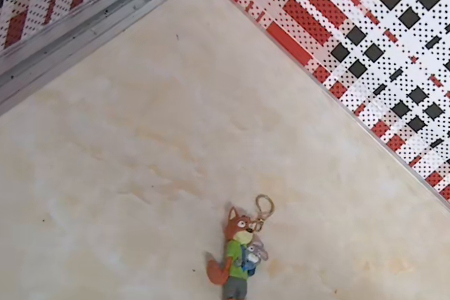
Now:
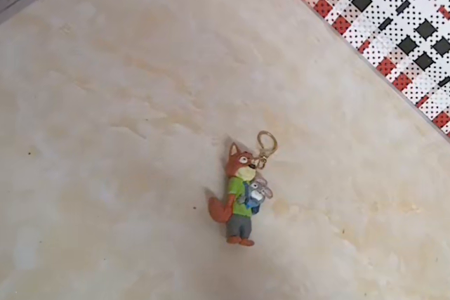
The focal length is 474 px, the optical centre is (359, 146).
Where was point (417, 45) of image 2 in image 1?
[409, 109]
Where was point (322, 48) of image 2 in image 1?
[320, 112]
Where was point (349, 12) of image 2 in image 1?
[345, 79]
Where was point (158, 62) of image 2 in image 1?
[165, 130]
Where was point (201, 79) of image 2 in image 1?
[204, 145]
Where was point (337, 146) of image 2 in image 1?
[331, 207]
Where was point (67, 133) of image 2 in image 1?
[78, 200]
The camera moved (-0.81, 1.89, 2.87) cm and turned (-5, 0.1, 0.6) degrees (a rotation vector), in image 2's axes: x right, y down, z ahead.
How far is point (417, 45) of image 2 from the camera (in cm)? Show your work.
Same point in image 1: (409, 109)
Lens distortion: small, but non-square pixels can throw off triangulation
Depth ≈ 61.4 cm
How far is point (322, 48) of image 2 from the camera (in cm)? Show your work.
Same point in image 1: (320, 112)
Lens distortion: small, but non-square pixels can throw off triangulation
Depth ≈ 56.0 cm
